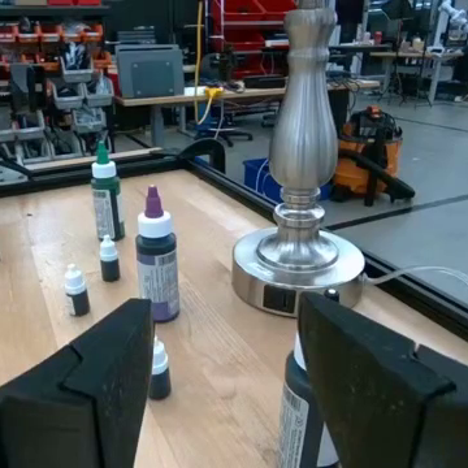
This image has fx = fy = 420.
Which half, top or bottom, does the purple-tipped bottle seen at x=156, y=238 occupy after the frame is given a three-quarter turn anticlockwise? top
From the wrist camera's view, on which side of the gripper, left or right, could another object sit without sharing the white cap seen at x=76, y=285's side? right
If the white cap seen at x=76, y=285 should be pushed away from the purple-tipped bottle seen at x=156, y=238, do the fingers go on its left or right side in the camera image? right
